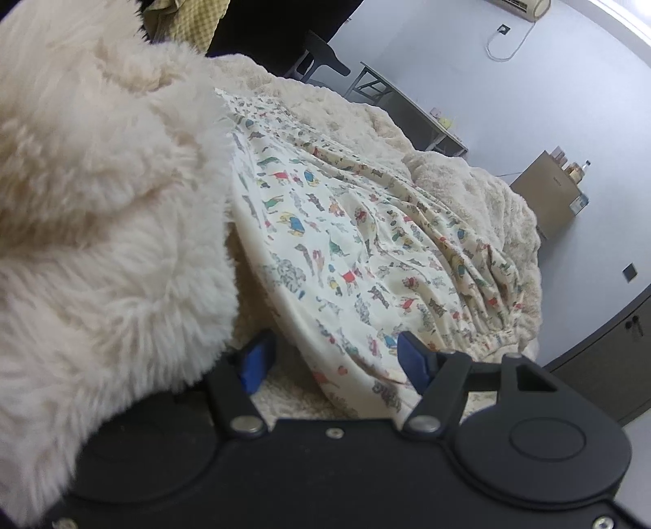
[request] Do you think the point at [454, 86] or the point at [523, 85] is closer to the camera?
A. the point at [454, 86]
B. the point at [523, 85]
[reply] B. the point at [523, 85]
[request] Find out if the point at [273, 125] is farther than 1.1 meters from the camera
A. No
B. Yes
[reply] A. No
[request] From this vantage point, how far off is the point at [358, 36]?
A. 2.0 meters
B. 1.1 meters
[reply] A. 2.0 meters
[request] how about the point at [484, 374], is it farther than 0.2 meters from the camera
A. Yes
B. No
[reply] B. No
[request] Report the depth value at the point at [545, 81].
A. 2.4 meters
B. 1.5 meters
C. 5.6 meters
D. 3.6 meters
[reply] B. 1.5 meters
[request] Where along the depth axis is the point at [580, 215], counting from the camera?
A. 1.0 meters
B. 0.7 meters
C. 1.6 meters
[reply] C. 1.6 meters
